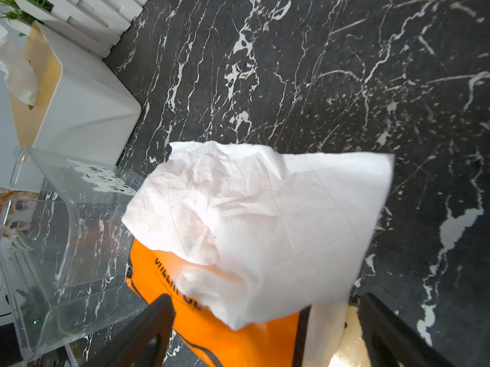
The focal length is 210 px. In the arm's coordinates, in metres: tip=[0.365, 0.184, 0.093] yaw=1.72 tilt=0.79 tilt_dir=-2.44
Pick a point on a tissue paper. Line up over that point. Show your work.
Tissue paper: pixel (23, 90)
Going straight down, the gripper lands at: (314, 272)
Gap right in the image: about -0.325 m
Gap up in the image: about 0.183 m
Image right, in the arm's axes = (cos(yaw), sin(yaw)) = (cos(1.72), sin(1.72)) = (-0.149, 0.989)
Image up, in the arm's axes = (-sin(yaw), cos(yaw)) = (-0.989, -0.149)
Move = gap right * image right + gap up * image up = -0.325 * (-0.149, 0.989) + 0.183 * (-0.989, -0.149) = (-0.133, -0.349) m
Target = tip + move = (0.365, 0.184) + (-0.133, -0.349) = (0.232, -0.165) m
Distance to move = sqrt((-0.133)^2 + (-0.349)^2) = 0.373 m
Lined up before the move (within 0.02 m)? 0.373 >= 0.02, so no
